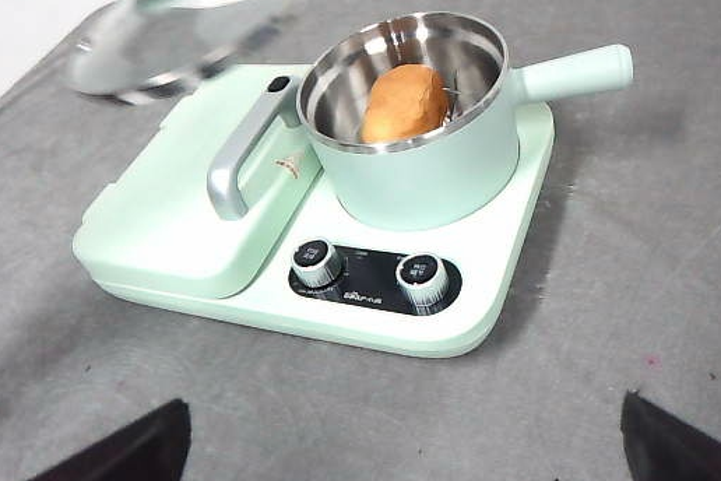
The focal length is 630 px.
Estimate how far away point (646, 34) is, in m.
0.64
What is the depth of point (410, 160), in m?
0.42
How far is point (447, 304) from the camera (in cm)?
42.0
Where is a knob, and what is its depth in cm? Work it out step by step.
Position in the image: (315, 260)
Edges: (306, 242), (327, 284)
Span in the image = √((327 − 306)² + (284 − 242)²) = 47 px
Real span ≈ 3.5 cm
Depth = focal length × real span ÷ span in the image = 630 × 3.5 ÷ 47 = 46.9 cm
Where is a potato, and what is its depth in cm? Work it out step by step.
Position in the image: (408, 99)
Edges: (368, 103), (447, 103)
Span in the image = 447 − 368 = 79 px
Real span ≈ 5.8 cm
Depth = focal length × real span ÷ span in the image = 630 × 5.8 ÷ 79 = 46.3 cm
